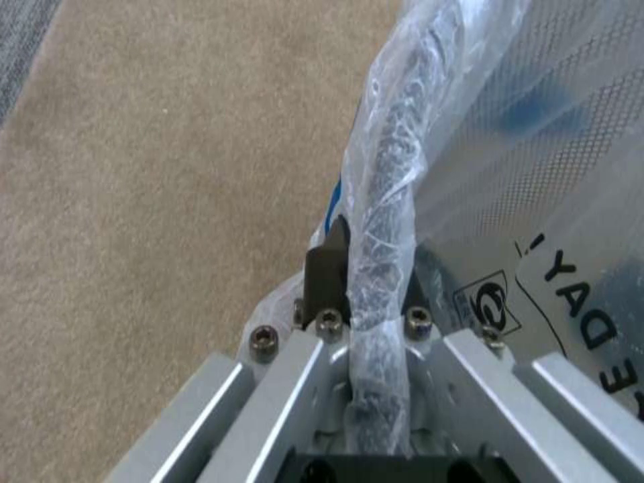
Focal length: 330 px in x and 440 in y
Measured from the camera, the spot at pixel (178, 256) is 13.3 in away.
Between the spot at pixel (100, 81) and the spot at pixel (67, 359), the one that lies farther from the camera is the spot at pixel (100, 81).
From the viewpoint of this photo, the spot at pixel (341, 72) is 17.2 in away.
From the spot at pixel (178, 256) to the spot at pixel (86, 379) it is 4.5 in.
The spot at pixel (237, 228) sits 14.0 in from the camera.
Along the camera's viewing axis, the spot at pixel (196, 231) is 13.7 in out.
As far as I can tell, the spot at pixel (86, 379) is 11.6 in from the camera.
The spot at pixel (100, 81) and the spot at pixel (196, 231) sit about 7.1 in from each other.
